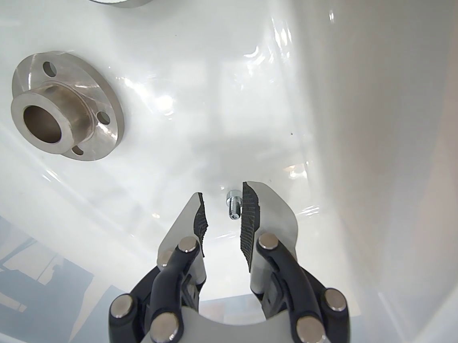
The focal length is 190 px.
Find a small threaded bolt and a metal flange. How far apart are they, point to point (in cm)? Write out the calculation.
Small threaded bolt: pixel (234, 196), depth ≈ 13.9 cm
Metal flange: pixel (65, 108), depth ≈ 8.3 cm
Gap across the image ≈ 8.3 cm
Depth gap = 13.9 − 8.3 = 5.6 cm
Total distance = √(gap across the image² + depth gap²) = √(8.3² + 5.6²) = 10.0 cm
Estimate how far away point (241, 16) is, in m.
0.077
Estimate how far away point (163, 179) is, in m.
0.133
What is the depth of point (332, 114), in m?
0.095
